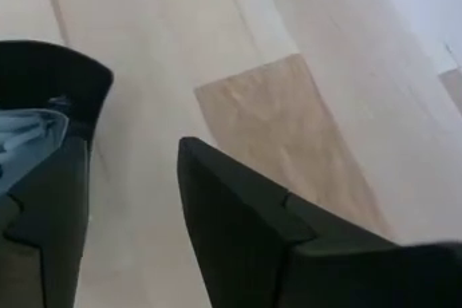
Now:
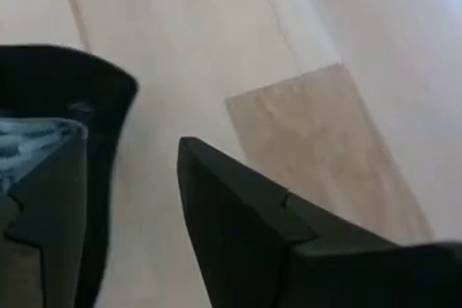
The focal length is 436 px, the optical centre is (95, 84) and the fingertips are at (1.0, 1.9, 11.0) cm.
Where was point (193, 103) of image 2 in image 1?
[165, 93]
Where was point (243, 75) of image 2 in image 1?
[209, 65]
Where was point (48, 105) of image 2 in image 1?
[31, 97]
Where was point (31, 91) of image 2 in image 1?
[15, 83]
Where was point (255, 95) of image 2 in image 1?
[221, 84]
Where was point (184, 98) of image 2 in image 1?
[157, 88]
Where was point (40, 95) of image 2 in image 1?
[24, 87]
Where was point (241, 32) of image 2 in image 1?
[208, 27]
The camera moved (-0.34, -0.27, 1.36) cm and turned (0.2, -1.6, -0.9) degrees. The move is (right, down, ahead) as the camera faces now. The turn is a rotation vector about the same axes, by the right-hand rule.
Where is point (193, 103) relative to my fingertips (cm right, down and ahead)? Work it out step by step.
Match in image 1: (165, 93)
Lens distortion: small
With the camera's turn undone = (165, 93) rotated by (-0.2, 1.6, 0.9) degrees = (177, 96)
Parallax in x = 177 - 193 = -16 px
Pixels from centre = 177 - 95 = 82 px
Depth = (focal length · move right - pixels from centre · move ahead) / parallax = (436 · (-0.34) - 82 · 1.36) / (-16) = (-148.24 - 111.52) / (-16) = -259.76 / (-16) = 16.2 cm
Right of the camera = (x - centre x) · depth / focal length = (193 - 95) · 16.2 / 436 = 3.6 cm
Down from the camera = (y - centre y) · depth / focal length = (103 - 84) · 16.2 / 436 = 0.7 cm
Offset = (right, down, depth) - fingertips = (3.6, 0.7, 16.2) - (1.0, 1.9, 11.0) = (2.6, -1.2, 5.2) cm
Would the fingertips close on that exact spot? no
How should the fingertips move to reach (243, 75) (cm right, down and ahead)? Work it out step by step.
Match in image 1: (209, 65)
Lens distortion: small
With the camera's turn undone = (209, 65) rotated by (-0.2, 1.6, 0.9) degrees = (222, 68)
Parallax in x = 222 - 243 = -21 px
Pixels from centre = 222 - 95 = 127 px
Depth = (focal length · move right - pixels from centre · move ahead) / parallax = (436 · (-0.34) - 127 · 1.36) / (-21) = (-148.24 - 172.72) / (-21) = -320.96 / (-21) = 15.3 cm
Right of the camera = (x - centre x) · depth / focal length = (243 - 95) · 15.3 / 436 = 5.2 cm
Down from the camera = (y - centre y) · depth / focal length = (75 - 84) · 15.3 / 436 = -0.3 cm
Offset = (right, down, depth) - fingertips = (5.2, -0.3, 15.3) - (1.0, 1.9, 11.0) = (4.2, -2.2, 4.3) cm
Would the fingertips close on that exact spot? no
